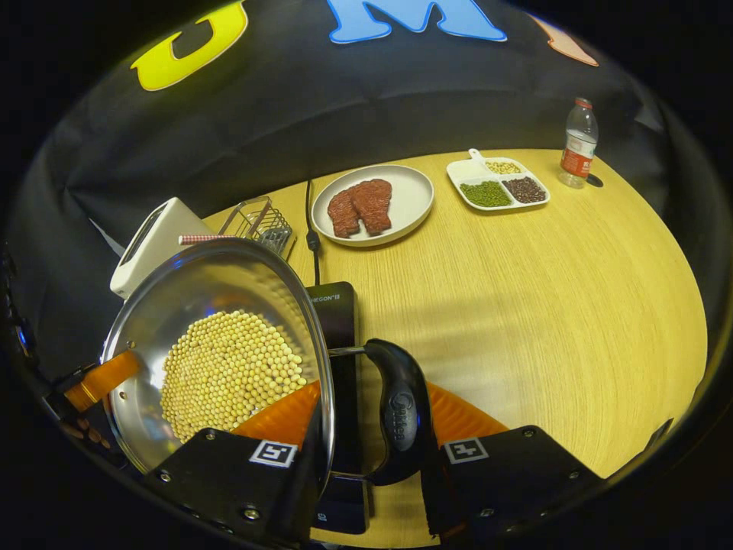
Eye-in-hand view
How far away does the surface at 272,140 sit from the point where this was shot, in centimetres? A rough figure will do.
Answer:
It's about 42 cm away.
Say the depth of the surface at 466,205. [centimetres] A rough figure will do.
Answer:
It's about 36 cm away.
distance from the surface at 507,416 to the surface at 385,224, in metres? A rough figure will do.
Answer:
They're about 0.32 m apart.
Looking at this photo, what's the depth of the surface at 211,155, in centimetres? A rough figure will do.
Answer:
41 cm, roughly.
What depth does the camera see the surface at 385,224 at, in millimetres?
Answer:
About 355 mm from the camera.
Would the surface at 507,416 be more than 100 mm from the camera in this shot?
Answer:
Yes
